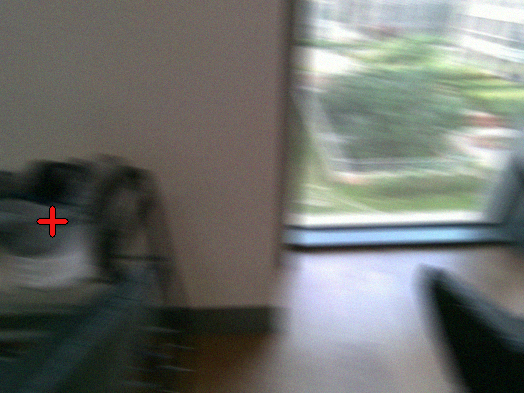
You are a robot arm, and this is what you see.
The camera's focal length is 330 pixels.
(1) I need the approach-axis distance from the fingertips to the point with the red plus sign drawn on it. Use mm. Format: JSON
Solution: {"answer_mm": 211}
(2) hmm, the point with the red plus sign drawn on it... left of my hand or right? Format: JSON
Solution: {"answer": "left"}
